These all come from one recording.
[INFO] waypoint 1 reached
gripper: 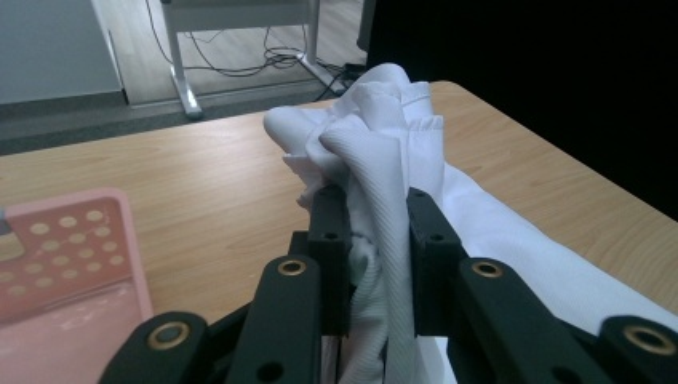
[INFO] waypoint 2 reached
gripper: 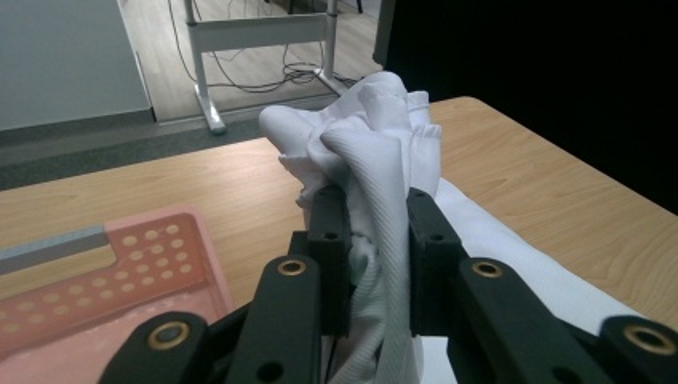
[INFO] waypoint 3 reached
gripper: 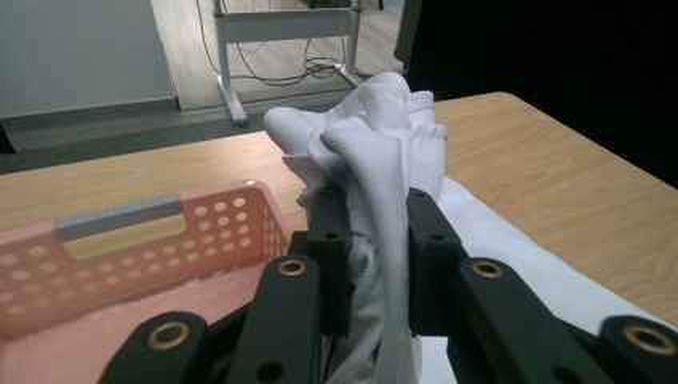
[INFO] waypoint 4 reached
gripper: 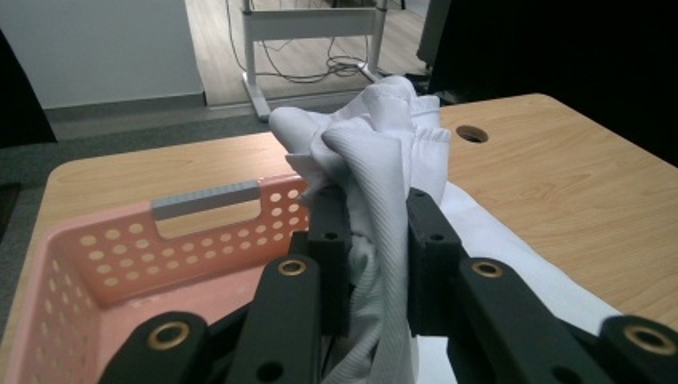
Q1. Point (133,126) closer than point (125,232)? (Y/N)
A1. N

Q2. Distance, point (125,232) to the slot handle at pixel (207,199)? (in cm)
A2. Roughly 6.1 centimetres

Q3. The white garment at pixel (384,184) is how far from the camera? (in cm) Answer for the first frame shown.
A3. Roughly 8.8 centimetres

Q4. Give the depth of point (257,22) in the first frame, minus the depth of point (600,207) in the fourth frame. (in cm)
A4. 133.6 centimetres

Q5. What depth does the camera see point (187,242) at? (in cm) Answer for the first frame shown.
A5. Roughly 31.0 centimetres

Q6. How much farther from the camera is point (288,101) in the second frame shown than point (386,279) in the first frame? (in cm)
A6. 185.5 centimetres

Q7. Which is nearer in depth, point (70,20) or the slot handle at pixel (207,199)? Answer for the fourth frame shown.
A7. The slot handle at pixel (207,199)

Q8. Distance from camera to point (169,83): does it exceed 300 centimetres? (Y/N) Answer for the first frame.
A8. N

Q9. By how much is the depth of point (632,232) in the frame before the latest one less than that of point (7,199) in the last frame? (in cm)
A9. 77.4 centimetres

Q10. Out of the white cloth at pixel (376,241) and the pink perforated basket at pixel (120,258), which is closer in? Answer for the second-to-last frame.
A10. The white cloth

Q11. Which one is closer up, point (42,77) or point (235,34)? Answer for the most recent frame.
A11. Point (42,77)

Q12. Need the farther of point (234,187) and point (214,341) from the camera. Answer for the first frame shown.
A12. Point (234,187)

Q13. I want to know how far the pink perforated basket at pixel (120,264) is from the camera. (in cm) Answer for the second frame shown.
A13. Roughly 26.4 centimetres

